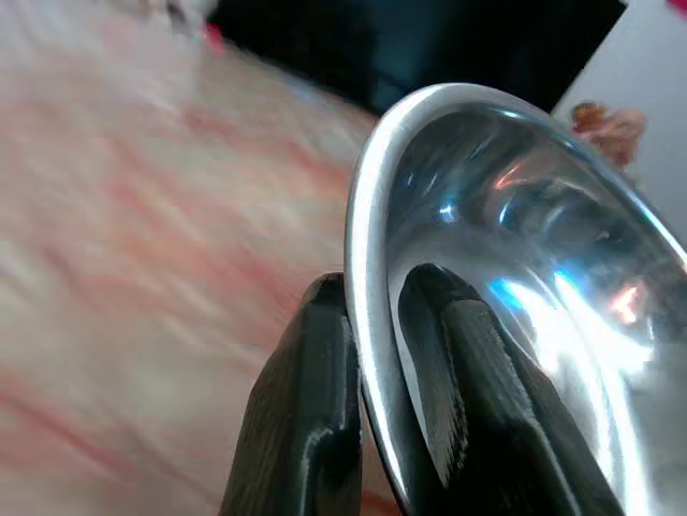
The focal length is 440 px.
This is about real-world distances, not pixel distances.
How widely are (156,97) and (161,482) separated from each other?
1.363 ft

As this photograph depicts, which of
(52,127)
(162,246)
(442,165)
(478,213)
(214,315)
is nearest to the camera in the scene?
(442,165)

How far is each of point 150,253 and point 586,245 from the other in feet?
0.695

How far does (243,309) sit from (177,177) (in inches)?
5.67

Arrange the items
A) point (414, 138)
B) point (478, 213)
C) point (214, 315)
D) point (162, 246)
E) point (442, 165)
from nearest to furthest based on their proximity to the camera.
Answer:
point (414, 138), point (442, 165), point (478, 213), point (214, 315), point (162, 246)

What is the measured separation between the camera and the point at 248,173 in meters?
0.384

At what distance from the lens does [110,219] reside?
9.80 inches

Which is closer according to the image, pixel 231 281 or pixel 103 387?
pixel 103 387

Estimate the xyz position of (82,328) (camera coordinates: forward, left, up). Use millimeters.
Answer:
(181, 109, -29)

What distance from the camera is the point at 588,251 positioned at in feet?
0.561

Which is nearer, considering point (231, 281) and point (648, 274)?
point (648, 274)

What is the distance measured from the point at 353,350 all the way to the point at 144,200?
0.255 m

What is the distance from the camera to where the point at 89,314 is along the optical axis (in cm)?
18.8

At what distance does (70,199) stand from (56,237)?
0.040 meters

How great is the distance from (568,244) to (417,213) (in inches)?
2.86

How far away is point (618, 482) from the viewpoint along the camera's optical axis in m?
0.146

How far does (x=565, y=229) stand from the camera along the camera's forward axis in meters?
0.169

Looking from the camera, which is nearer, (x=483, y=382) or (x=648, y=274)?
(x=483, y=382)

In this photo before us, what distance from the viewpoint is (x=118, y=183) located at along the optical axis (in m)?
0.284

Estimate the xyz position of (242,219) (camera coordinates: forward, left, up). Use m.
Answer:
(0.311, 0.074, 0.028)

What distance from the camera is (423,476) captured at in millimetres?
64

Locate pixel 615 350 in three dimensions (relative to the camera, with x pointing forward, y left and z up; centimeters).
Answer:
(17.0, -10.5, -3.6)

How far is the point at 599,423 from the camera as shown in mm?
158
